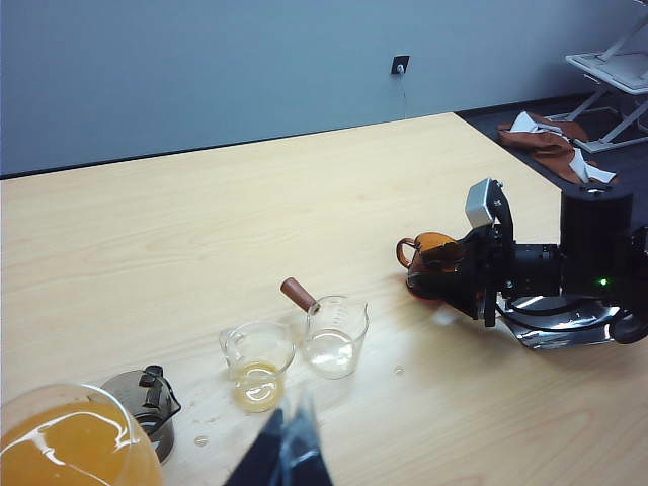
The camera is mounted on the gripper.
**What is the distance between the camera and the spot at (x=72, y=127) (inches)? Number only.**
65.7

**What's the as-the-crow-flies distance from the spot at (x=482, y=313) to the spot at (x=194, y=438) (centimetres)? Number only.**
30.0

